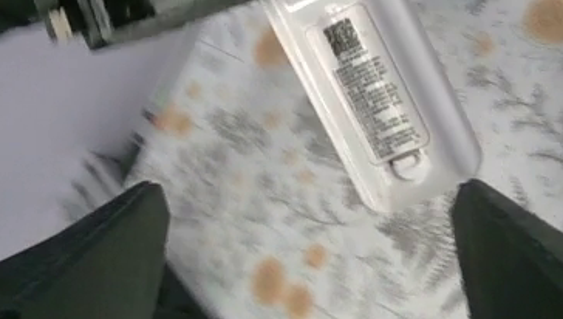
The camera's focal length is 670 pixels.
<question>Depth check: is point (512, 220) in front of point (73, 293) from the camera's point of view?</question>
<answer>No.</answer>
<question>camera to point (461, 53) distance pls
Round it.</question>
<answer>It's about 47 cm away.</answer>
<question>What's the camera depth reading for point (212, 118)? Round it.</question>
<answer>Roughly 67 cm.</answer>
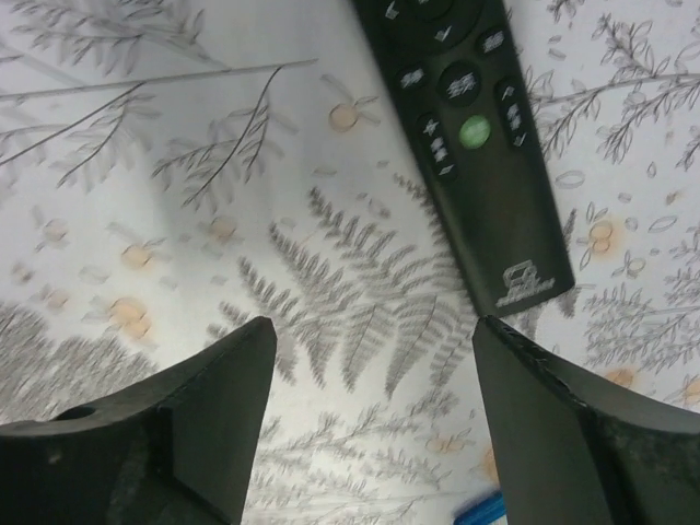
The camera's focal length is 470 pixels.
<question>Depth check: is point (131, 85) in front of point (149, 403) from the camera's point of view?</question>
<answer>No.</answer>
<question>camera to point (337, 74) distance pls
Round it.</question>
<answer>It's about 15 cm away.</answer>
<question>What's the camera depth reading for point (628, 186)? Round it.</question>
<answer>Roughly 17 cm.</answer>
